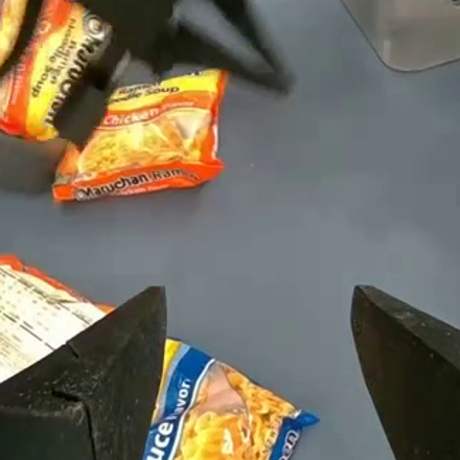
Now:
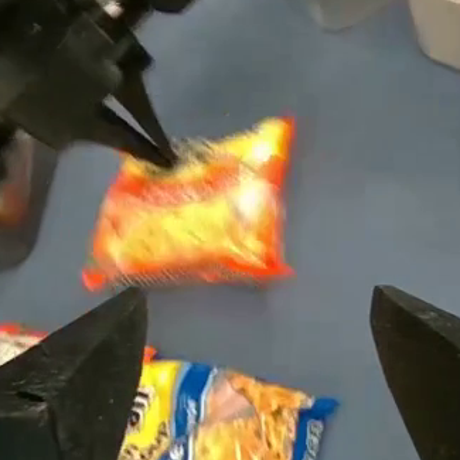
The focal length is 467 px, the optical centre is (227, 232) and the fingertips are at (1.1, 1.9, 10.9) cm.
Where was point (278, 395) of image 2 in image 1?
[268, 400]
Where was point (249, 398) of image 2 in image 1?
[243, 396]
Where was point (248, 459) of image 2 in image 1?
[229, 450]
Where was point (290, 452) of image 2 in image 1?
[269, 453]
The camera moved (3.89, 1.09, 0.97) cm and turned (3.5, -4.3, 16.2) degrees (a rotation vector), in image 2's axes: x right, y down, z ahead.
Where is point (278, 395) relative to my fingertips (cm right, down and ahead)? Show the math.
Same point in image 1: (268, 400)
Lens distortion: small
Without the rotation = (268, 400) rotated by (-3.5, 4.3, -16.2) degrees = (356, 411)
Shift in x = 356 - 278 = 78 px
Pixels from centre = 356 - 227 = 129 px
Depth = (focal length * move right - pixels from centre * move ahead) / shift = (467 * 3.89 - 129 * 0.97) / 78 = (1816.63 - 125.13) / 78 = 1691.5 / 78 = 21.7 cm
Right of the camera = (x - centre x) * depth / focal length = (278 - 227) * 21.7 / 467 = 2.4 cm
Down from the camera = (y - centre y) * depth / focal length = (395 - 232) * 21.7 / 467 = 7.6 cm
Offset = (right, down, depth) - fingertips = (2.4, 7.6, 21.7) - (1.1, 1.9, 10.9) = (1.3, 5.7, 10.8) cm
Is that point where the fingertips would close? no
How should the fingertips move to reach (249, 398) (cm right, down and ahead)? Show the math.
Same point in image 1: (243, 396)
Lens distortion: small
Without the rotation = (243, 396) rotated by (-3.5, 4.3, -16.2) degrees = (329, 414)
Shift in x = 329 - 249 = 80 px
Pixels from centre = 329 - 227 = 102 px
Depth = (focal length * move right - pixels from centre * move ahead) / shift = (467 * 3.89 - 102 * 0.97) / 80 = (1816.63 - 98.94) / 80 = 1717.69 / 80 = 21.5 cm
Right of the camera = (x - centre x) * depth / focal length = (249 - 227) * 21.5 / 467 = 1.0 cm
Down from the camera = (y - centre y) * depth / focal length = (398 - 232) * 21.5 / 467 = 7.6 cm
Offset = (right, down, depth) - fingertips = (1.0, 7.6, 21.5) - (1.1, 1.9, 10.9) = (-0.1, 5.7, 10.6) cm
Is that point where the fingertips would close? no
